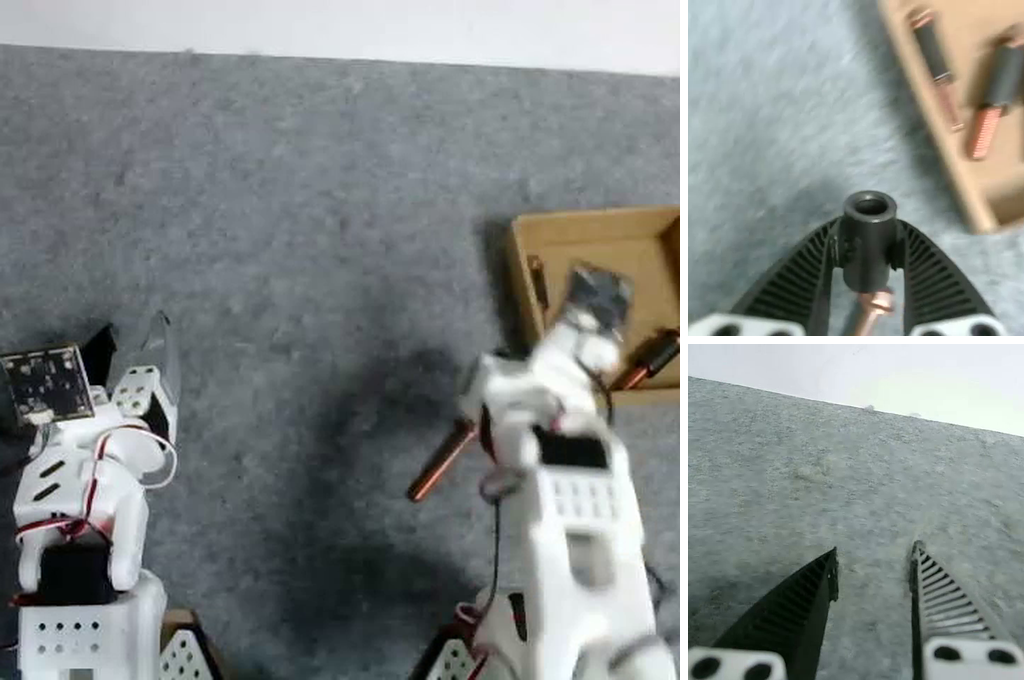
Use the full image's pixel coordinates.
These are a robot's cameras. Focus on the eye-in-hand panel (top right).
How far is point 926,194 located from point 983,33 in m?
0.10

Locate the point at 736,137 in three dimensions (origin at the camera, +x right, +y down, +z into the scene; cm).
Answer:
(-7.4, -1.9, 20.6)

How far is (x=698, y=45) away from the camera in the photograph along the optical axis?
0.23m

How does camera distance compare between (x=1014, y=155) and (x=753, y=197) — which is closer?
(x=1014, y=155)

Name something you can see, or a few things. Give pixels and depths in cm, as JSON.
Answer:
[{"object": "dark sleeve", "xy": [868, 241], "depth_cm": 11.0}]

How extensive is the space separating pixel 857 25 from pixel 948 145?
0.10m

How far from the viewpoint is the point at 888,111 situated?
18.2 cm

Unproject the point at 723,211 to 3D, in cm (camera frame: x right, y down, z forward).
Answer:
(-7.8, 2.6, 19.7)

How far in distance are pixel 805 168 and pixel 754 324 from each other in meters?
0.12

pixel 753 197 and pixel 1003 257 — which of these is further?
pixel 753 197

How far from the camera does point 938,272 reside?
94mm

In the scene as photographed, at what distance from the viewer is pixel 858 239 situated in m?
0.11

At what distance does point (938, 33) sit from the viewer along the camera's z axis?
18.1 centimetres

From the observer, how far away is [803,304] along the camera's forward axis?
84 mm

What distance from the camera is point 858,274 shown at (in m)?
0.12

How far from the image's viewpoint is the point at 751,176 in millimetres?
197

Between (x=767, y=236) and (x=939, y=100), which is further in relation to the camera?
(x=767, y=236)

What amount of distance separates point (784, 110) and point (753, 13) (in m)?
0.08
